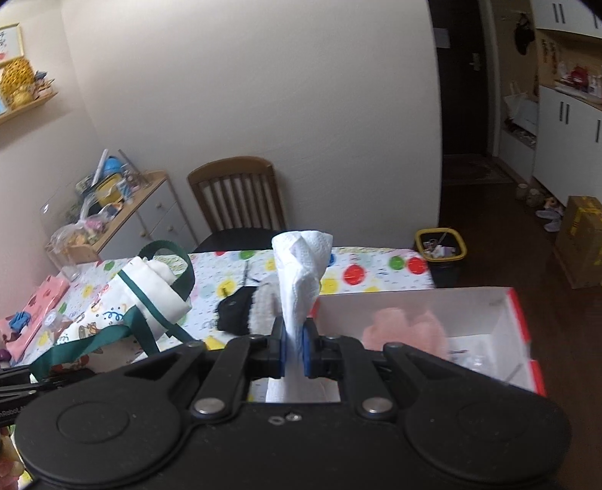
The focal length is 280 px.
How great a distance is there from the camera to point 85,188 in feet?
3.40

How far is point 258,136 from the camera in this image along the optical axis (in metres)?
1.15

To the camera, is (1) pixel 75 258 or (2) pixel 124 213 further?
(2) pixel 124 213

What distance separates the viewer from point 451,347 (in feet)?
1.22

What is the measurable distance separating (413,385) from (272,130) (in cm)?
119.6

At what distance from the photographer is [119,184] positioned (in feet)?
3.42

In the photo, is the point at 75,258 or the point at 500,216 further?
the point at 500,216

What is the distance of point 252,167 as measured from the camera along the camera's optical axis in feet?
3.79

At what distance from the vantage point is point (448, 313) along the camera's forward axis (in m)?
0.36

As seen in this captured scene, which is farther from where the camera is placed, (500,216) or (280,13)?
(500,216)

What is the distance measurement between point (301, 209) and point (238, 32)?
859mm

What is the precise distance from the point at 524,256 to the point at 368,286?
5.075 feet

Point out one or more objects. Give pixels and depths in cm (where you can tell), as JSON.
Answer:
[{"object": "cardboard box", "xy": [584, 237]}, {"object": "black pouch", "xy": [234, 310], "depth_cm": 49.5}, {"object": "pink pack", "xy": [33, 306]}, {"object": "bag", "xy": [148, 299], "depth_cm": 19.8}, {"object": "wooden chair", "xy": [240, 195], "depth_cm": 130.7}, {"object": "white paper towel", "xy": [301, 280], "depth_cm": 12.8}]

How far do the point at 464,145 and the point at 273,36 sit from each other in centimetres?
240.4

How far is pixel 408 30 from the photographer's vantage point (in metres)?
0.80

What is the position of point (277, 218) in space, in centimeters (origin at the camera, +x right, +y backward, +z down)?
(-10.3, -126.4, -11.7)

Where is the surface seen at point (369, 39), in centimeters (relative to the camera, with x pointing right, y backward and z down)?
(26.3, -85.4, -78.1)

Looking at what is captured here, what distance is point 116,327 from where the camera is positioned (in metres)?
0.18
